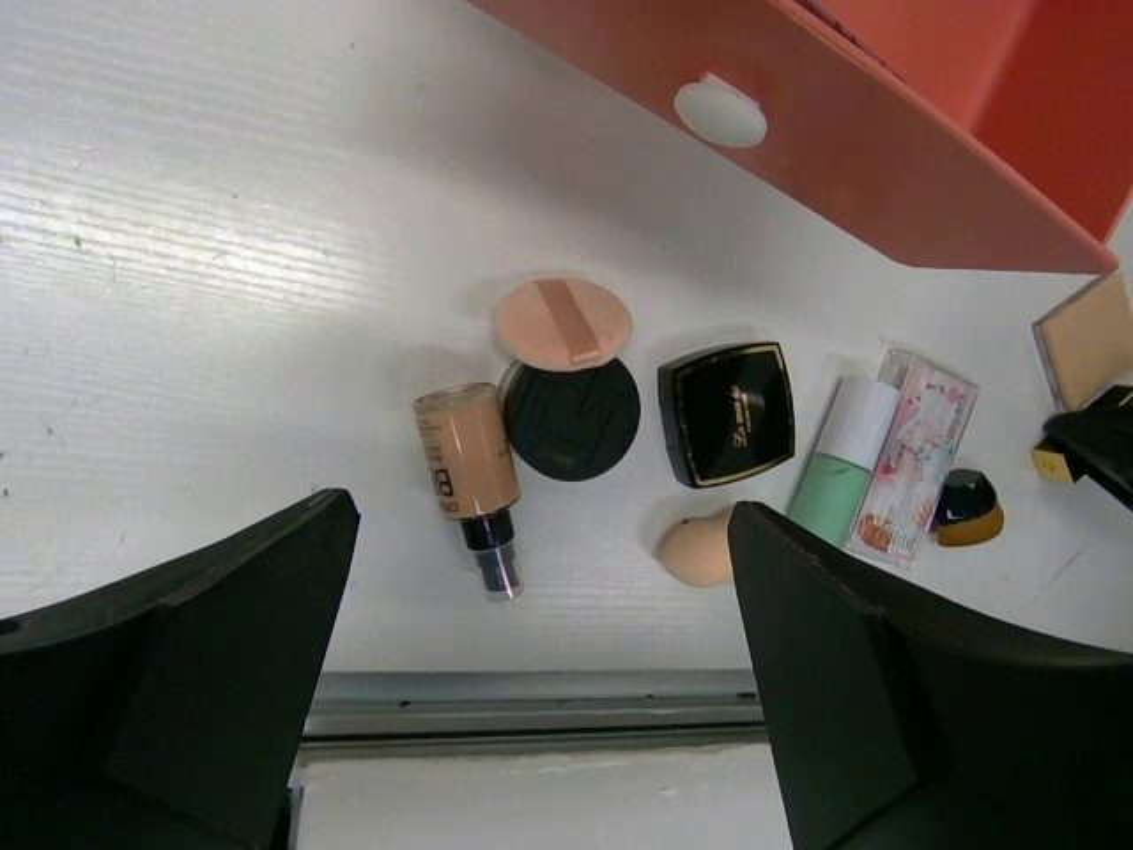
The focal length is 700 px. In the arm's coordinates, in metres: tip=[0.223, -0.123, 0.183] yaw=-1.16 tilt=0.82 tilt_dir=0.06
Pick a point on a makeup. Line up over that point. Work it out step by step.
Makeup: pixel (457, 417)
Spot straight below the gripper: (429, 430)
Offset right in the picture ≈ 0.011 m
Offset up in the picture ≈ 0.005 m
Picture right, in the arm's axes = (cos(yaw), sin(yaw)) = (cos(-1.16), sin(-1.16)) = (0.399, -0.917)
Picture up, in the arm's axes = (-sin(yaw), cos(yaw)) = (0.917, 0.399)
Move = offset right * picture right + offset up * picture up = 0.011 * (0.399, -0.917) + 0.005 * (0.917, 0.399) = (0.009, -0.008) m
Goal = tip + move = (0.223, -0.123) + (0.009, -0.008) = (0.232, -0.131) m
Length of the move = sqrt(0.009^2 + (-0.008)^2) = 0.012 m
Lined up before the move (within 0.02 m)? 0.012 < 0.02, so yes
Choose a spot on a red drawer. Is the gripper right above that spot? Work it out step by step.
Red drawer: pixel (894, 163)
Spot straight below the gripper: (429, 430)
Offset right in the picture ≈ 0.078 m
Offset up in the picture ≈ 0.075 m
Picture right, in the arm's axes = (cos(yaw), sin(yaw)) = (cos(-1.16), sin(-1.16)) = (0.399, -0.917)
Picture up, in the arm's axes = (-sin(yaw), cos(yaw)) = (0.917, 0.399)
Move = offset right * picture right + offset up * picture up = 0.078 * (0.399, -0.917) + 0.075 * (0.917, 0.399) = (0.100, -0.042) m
Goal = tip + move = (0.223, -0.123) + (0.100, -0.042) = (0.323, -0.165) m
Length of the move = sqrt(0.100^2 + (-0.042)^2) = 0.108 m
Lined up (within 0.02 m)? 0.108 >= 0.02, so no
